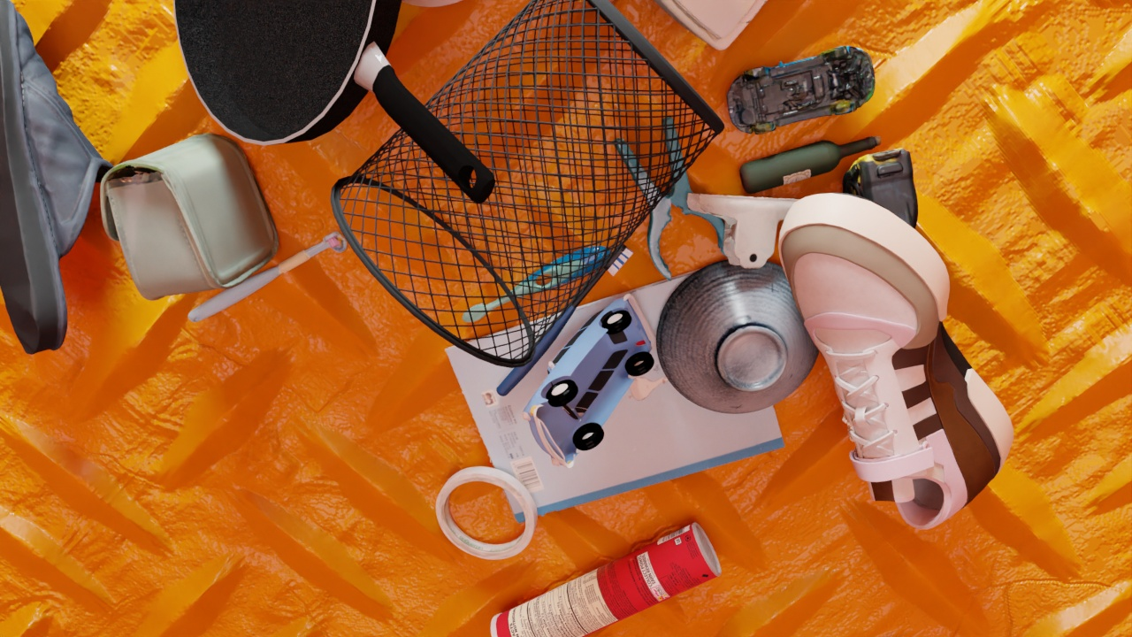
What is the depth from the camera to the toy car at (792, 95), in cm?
60.1
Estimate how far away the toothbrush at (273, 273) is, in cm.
67.9
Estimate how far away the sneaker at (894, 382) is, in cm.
60.3
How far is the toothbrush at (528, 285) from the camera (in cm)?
67.1
